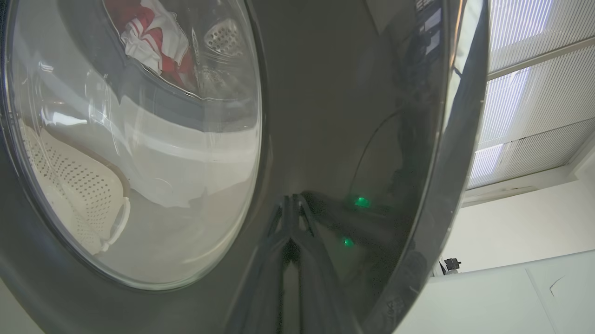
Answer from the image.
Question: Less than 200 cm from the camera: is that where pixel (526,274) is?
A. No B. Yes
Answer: B.

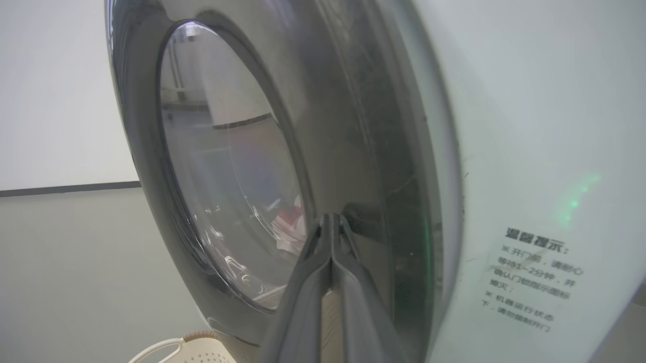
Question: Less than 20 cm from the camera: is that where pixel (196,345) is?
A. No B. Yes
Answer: A.

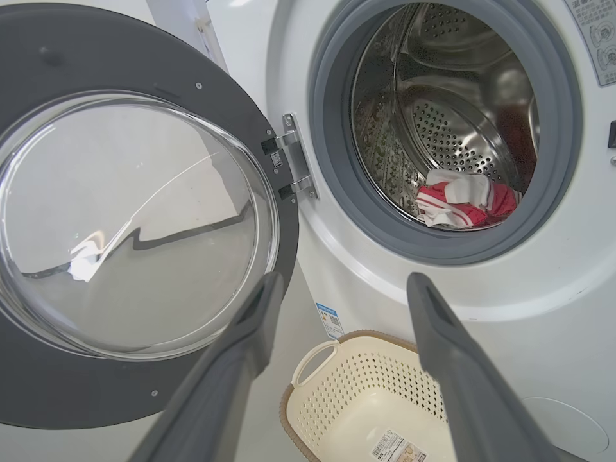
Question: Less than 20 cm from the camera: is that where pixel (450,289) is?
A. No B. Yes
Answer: A.

